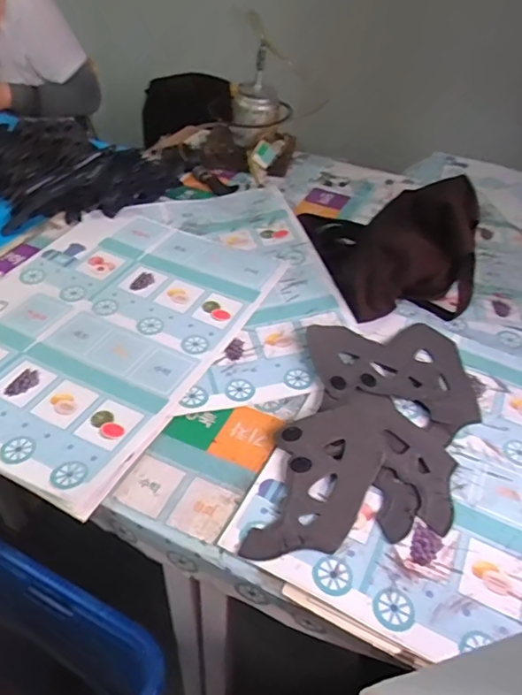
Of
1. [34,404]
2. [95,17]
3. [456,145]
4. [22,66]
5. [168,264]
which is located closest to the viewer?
[34,404]

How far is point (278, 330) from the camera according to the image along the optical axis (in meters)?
0.779

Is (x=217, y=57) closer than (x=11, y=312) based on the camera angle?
No

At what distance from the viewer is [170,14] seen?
1.307 m

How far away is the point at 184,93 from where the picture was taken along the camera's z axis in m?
1.377

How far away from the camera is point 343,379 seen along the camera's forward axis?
2.261ft

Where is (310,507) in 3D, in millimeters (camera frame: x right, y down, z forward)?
(54, 176, 581)

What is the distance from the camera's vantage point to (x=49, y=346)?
73.3 cm

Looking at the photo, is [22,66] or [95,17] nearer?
[22,66]

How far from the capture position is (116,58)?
1.543 metres

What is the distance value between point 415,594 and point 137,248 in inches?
26.12

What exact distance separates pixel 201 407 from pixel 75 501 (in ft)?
0.613

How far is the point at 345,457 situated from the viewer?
616 mm

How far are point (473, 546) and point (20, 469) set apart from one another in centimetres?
49.9

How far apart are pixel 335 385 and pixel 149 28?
3.939 ft

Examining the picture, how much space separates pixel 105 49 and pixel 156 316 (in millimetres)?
1155

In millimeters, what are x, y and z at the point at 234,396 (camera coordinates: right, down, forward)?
(-35, 64, 693)

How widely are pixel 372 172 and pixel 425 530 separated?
2.374 feet

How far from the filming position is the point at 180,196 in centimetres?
102.1

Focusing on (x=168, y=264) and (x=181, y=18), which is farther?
(x=181, y=18)

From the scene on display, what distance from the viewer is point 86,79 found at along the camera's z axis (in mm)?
1263

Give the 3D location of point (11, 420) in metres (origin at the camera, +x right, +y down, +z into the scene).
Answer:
(-0.303, 0.089, 0.642)

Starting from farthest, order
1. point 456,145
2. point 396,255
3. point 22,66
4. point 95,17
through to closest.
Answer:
point 95,17
point 22,66
point 456,145
point 396,255
